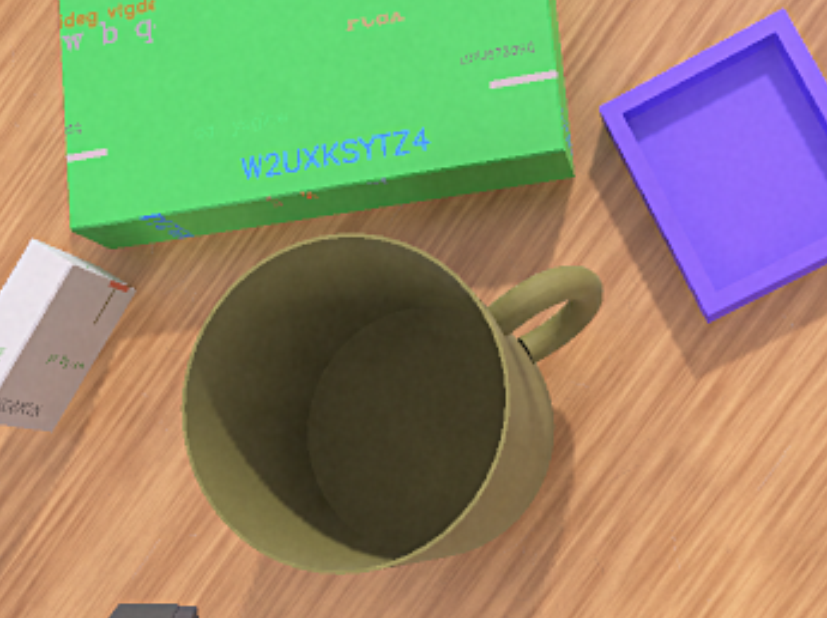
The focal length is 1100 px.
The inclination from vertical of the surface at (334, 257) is 1°.
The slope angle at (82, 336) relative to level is 90°.
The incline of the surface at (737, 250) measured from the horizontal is 0°.
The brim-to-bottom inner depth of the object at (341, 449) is 4 inches.
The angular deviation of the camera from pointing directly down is 19°.
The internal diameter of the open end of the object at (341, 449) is 4 inches.
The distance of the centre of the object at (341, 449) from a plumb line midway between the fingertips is 4 inches.
